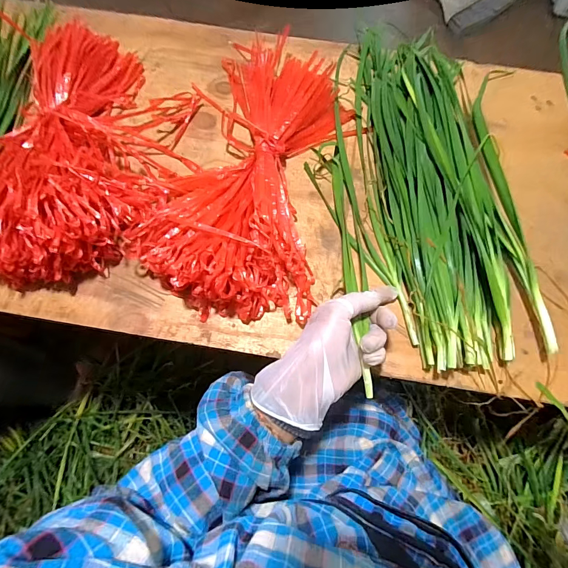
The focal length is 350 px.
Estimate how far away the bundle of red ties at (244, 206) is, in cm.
41.1
